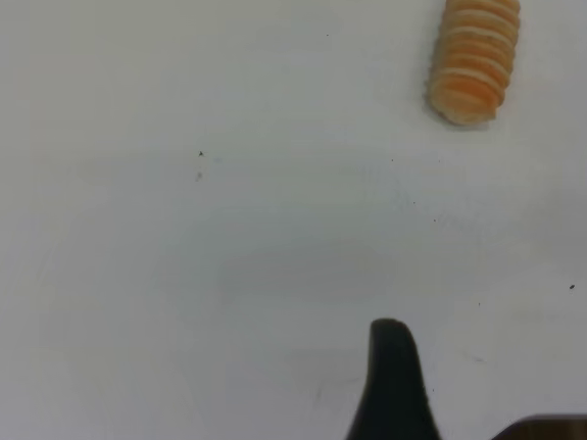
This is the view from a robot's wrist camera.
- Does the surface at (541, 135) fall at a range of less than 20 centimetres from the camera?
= no
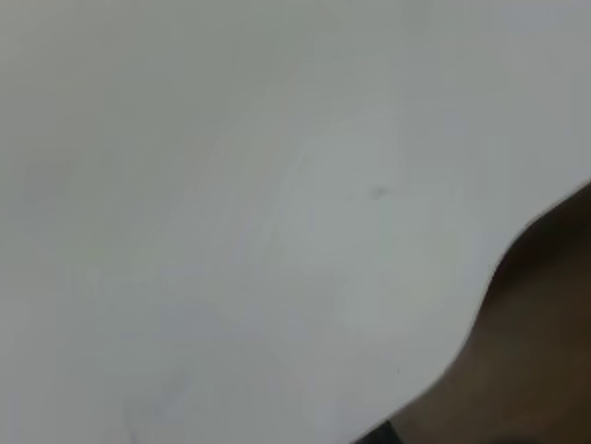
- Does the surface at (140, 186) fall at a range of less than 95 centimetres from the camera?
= yes
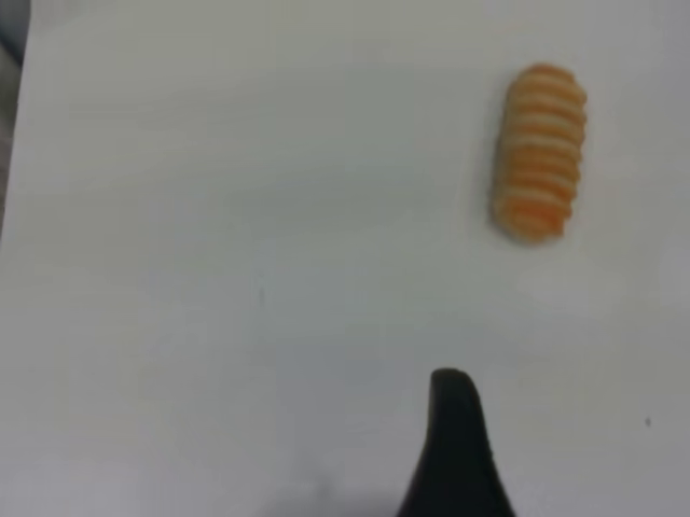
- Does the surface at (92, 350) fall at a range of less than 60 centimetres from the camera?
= yes
